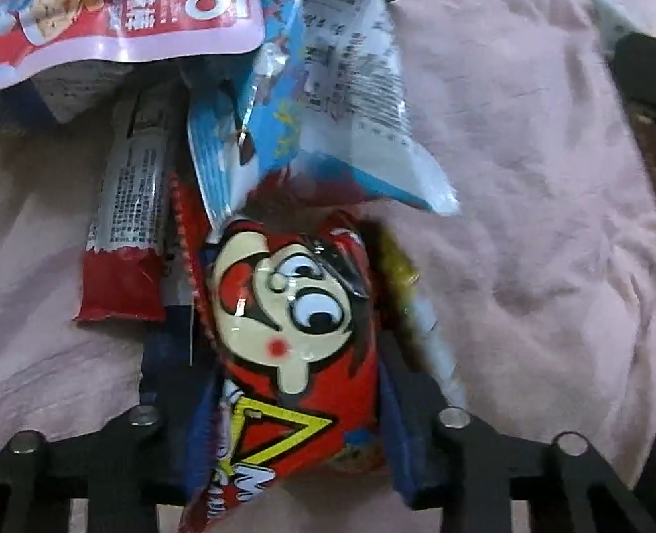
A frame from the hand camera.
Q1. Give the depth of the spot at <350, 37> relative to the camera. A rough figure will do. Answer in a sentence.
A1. The range from the camera to the spot at <350, 37> is 11 cm.

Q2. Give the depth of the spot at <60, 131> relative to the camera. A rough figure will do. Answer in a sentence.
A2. The range from the camera to the spot at <60, 131> is 14 cm.

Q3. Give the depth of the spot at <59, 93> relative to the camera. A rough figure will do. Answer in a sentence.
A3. The range from the camera to the spot at <59, 93> is 11 cm.

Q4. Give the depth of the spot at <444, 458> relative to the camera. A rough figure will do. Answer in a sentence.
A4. The range from the camera to the spot at <444, 458> is 7 cm.

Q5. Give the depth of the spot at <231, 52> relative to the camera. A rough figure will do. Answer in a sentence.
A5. The range from the camera to the spot at <231, 52> is 9 cm.

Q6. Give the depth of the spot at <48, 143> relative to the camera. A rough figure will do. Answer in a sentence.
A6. The range from the camera to the spot at <48, 143> is 14 cm.

